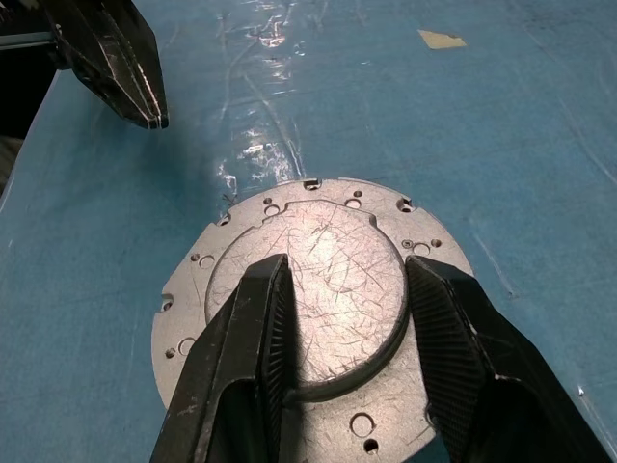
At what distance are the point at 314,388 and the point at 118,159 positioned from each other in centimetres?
18.5

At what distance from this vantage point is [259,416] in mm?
63

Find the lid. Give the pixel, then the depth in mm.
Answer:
[319,308], 95 mm

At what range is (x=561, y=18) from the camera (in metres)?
0.272

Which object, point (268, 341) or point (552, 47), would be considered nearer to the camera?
point (268, 341)

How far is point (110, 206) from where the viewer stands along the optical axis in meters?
0.193

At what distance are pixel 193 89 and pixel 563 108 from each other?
225 mm

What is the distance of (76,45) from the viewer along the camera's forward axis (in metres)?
0.137

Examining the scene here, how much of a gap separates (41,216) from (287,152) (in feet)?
0.428

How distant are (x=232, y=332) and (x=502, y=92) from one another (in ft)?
0.758

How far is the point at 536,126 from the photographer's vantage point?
207mm

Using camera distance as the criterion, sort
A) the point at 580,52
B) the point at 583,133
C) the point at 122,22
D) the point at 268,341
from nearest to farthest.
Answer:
the point at 268,341, the point at 122,22, the point at 583,133, the point at 580,52

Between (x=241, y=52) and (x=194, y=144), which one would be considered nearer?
(x=194, y=144)

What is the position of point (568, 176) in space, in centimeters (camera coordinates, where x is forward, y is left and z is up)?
(18.5, -13.0, 2.9)

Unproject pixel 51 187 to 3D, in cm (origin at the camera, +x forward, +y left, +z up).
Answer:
(20.5, 13.6, 2.6)

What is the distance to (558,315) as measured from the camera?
0.144 meters

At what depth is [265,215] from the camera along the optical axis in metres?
0.120

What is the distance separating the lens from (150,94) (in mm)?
133
